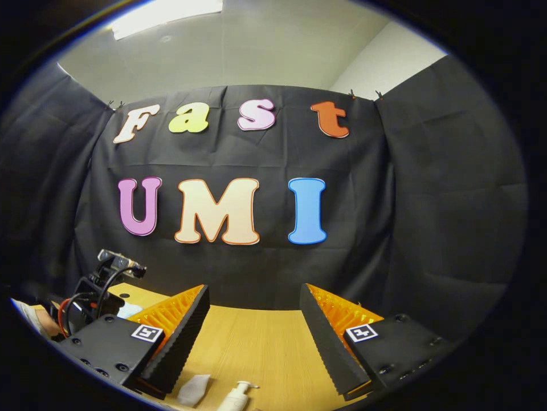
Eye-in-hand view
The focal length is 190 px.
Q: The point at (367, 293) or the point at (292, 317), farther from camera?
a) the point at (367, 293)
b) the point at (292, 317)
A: a
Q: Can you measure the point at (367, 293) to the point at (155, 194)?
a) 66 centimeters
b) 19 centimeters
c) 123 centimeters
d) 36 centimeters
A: c
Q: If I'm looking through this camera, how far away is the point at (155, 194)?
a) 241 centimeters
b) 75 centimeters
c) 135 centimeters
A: b
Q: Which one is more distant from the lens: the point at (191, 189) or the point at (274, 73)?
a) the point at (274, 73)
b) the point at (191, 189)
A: a
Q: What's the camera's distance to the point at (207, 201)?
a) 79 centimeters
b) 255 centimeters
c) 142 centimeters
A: a
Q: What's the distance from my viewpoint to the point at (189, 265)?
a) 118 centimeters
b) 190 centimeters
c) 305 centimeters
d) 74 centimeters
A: d
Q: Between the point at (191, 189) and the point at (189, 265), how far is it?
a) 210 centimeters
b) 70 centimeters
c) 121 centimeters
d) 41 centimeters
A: d
